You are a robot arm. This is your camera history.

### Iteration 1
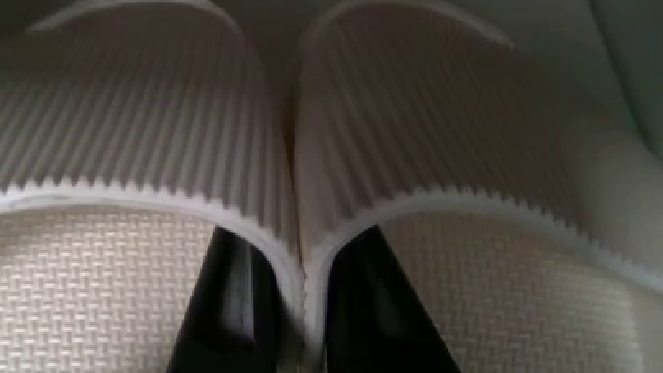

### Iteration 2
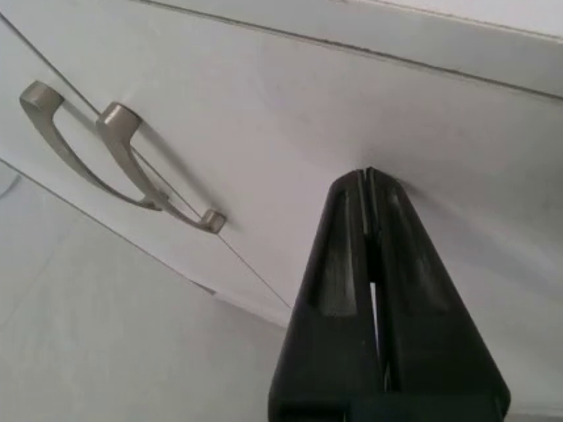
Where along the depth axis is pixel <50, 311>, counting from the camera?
approx. 43.2 inches
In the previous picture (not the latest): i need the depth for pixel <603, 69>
approx. 10.1 inches
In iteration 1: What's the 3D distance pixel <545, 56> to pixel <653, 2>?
approx. 1.6 inches
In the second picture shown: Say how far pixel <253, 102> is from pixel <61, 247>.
approx. 45.6 inches
